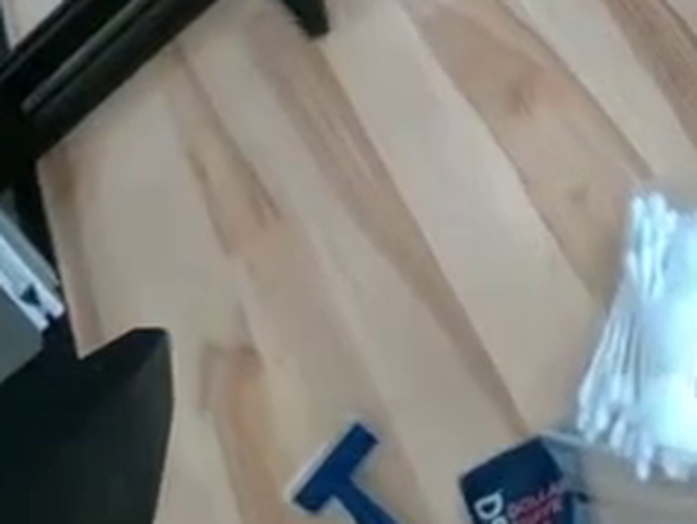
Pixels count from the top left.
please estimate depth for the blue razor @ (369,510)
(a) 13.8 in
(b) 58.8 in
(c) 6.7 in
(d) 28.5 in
(a) 13.8 in
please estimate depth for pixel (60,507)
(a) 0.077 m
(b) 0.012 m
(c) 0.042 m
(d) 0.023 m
(a) 0.077 m
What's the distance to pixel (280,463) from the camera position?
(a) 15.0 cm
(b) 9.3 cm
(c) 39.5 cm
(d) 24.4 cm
(c) 39.5 cm
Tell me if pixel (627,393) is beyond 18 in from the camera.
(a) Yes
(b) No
(b) No
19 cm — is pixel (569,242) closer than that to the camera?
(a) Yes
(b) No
(b) No
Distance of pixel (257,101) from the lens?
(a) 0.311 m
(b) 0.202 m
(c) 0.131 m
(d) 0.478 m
(d) 0.478 m
